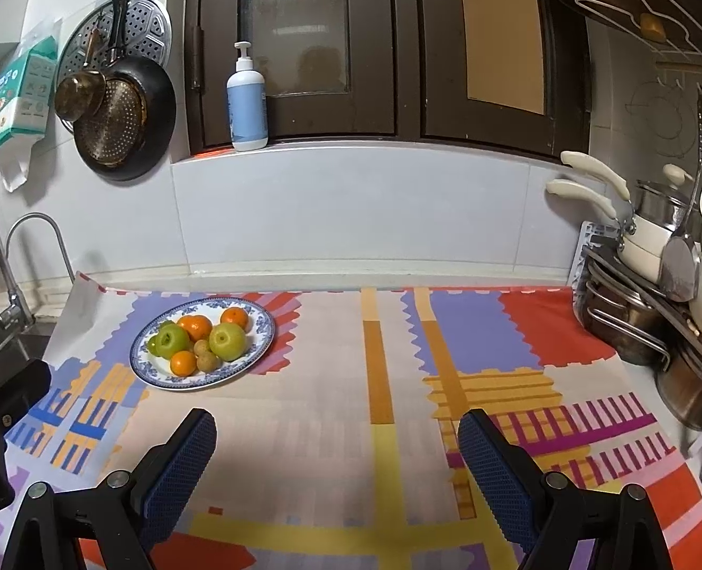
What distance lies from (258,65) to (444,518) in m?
0.670

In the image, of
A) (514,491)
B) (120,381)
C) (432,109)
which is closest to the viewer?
(514,491)

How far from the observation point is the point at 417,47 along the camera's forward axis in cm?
43.2

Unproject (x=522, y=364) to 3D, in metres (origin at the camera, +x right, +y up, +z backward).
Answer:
(0.232, -0.102, -0.387)

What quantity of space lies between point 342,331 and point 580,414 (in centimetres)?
34.3

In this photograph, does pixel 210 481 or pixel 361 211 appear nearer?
pixel 210 481

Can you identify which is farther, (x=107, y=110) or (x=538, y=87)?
(x=538, y=87)

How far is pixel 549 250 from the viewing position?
0.522m

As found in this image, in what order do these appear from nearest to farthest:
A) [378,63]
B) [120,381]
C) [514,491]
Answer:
[514,491] < [120,381] < [378,63]

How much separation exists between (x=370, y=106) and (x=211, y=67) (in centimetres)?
28.8

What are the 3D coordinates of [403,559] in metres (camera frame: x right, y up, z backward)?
(0.043, -0.206, -0.180)

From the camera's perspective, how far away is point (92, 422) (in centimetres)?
27.6

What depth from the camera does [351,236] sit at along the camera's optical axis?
52.2 cm

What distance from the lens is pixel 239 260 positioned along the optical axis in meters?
0.538

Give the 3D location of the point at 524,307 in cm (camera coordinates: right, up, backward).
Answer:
(30.1, -3.3, -50.6)

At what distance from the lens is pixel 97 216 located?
19.02 inches

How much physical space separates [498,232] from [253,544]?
0.548 meters

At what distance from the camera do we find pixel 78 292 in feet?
1.462

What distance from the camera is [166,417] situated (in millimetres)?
302

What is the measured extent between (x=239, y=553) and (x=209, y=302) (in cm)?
40.8

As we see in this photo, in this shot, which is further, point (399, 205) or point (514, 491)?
point (399, 205)

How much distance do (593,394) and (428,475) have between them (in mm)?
263

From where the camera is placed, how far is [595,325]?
420 mm
